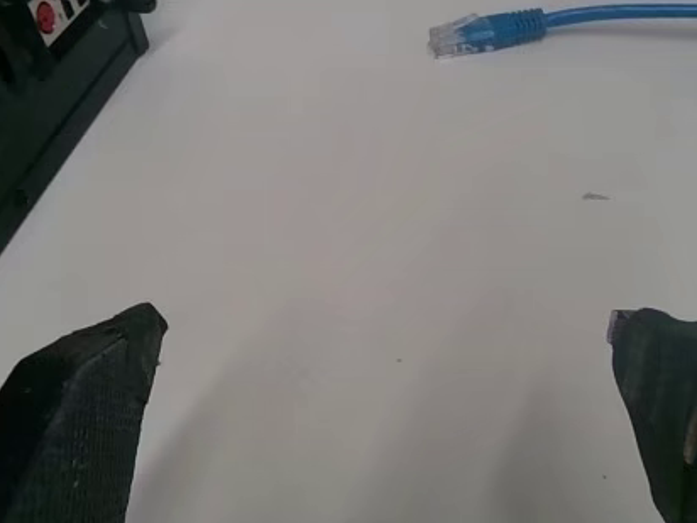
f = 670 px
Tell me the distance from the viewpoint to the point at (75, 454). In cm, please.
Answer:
about 6.8 cm
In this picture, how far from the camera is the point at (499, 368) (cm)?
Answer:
about 15.5 cm
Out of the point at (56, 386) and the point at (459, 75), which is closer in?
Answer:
the point at (56, 386)
